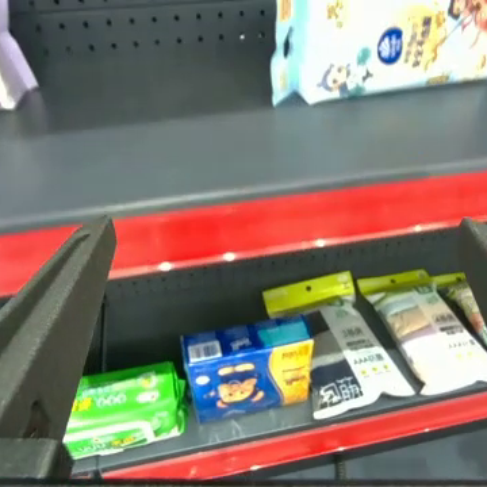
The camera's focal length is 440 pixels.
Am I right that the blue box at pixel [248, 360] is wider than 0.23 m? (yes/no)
No
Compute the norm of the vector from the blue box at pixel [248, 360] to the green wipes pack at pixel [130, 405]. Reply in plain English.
As the crow flies, the blue box at pixel [248, 360] to the green wipes pack at pixel [130, 405] is 0.155 m.
